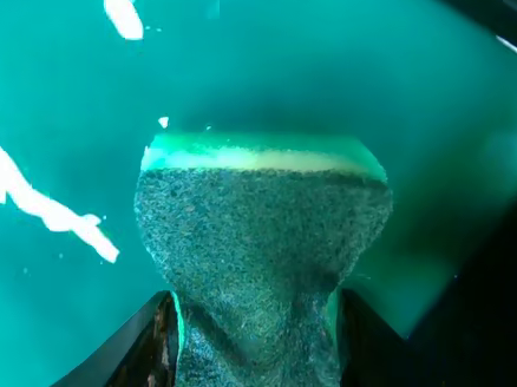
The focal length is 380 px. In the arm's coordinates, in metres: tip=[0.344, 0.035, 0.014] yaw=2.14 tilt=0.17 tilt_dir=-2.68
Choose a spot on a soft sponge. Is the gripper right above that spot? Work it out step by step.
Soft sponge: at (264, 234)
Where the gripper would land: (254, 310)
Offset right in the image ≈ 0.002 m
Offset up in the image ≈ 0.025 m
Image right, in the arm's axes = (cos(yaw), sin(yaw)) = (cos(2.14), sin(2.14)) = (-0.539, 0.842)
Image up, in the arm's axes = (-sin(yaw), cos(yaw)) = (-0.842, -0.539)
Move = offset right × image right + offset up × image up = 0.002 × (-0.539, 0.842) + 0.025 × (-0.842, -0.539) = (-0.022, -0.012) m
Target = tip + move = (0.344, 0.035) + (-0.022, -0.012) = (0.322, 0.023) m
Length of the move = √((-0.022)² + (-0.012)²) = 0.025 m
Lined up (within 0.02 m)? 0.025 ≥ 0.02, so no
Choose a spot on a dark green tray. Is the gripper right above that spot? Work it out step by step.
Dark green tray: at (375, 58)
Where the gripper would land: (254, 310)
Offset right in the image ≈ 0.031 m
Offset up in the image ≈ 0.061 m
Image right, in the arm's axes = (cos(yaw), sin(yaw)) = (cos(2.14), sin(2.14)) = (-0.539, 0.842)
Image up, in the arm's axes = (-sin(yaw), cos(yaw)) = (-0.842, -0.539)
Move = offset right × image right + offset up × image up = 0.031 × (-0.539, 0.842) + 0.061 × (-0.842, -0.539) = (-0.068, -0.007) m
Target = tip + move = (0.344, 0.035) + (-0.068, -0.007) = (0.276, 0.028) m
Length of the move = √((-0.068)² + (-0.007)²) = 0.068 m
Lined up (within 0.02 m)? 0.068 ≥ 0.02, so no
